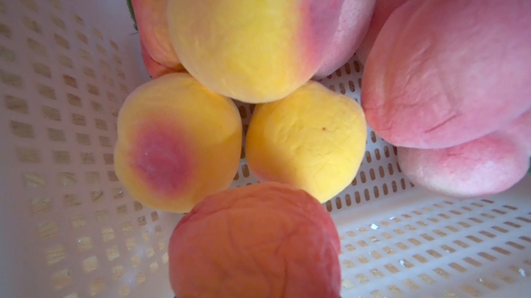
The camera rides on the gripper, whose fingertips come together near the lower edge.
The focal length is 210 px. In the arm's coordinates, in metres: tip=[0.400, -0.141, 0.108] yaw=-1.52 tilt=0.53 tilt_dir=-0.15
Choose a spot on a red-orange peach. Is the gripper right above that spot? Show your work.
Red-orange peach: pixel (255, 272)
Going straight down, the gripper lands at: (249, 296)
Error right in the image ≈ -0.002 m
Error up in the image ≈ 0.021 m
Image right, in the arm's axes = (cos(yaw), sin(yaw)) = (cos(-1.52), sin(-1.52)) = (0.051, -0.999)
Image up, in the arm's axes = (-sin(yaw), cos(yaw)) = (0.999, 0.051)
Move = error right × image right + error up × image up = -0.002 × (0.051, -0.999) + 0.021 × (0.999, 0.051) = (0.021, 0.003) m
New position = tip + move = (0.400, -0.141) + (0.021, 0.003) = (0.421, -0.138) m
Length of the move = √(0.021² + 0.003²) = 0.021 m
Lined up (within 0.02 m)? 0.021 ≥ 0.02, so no
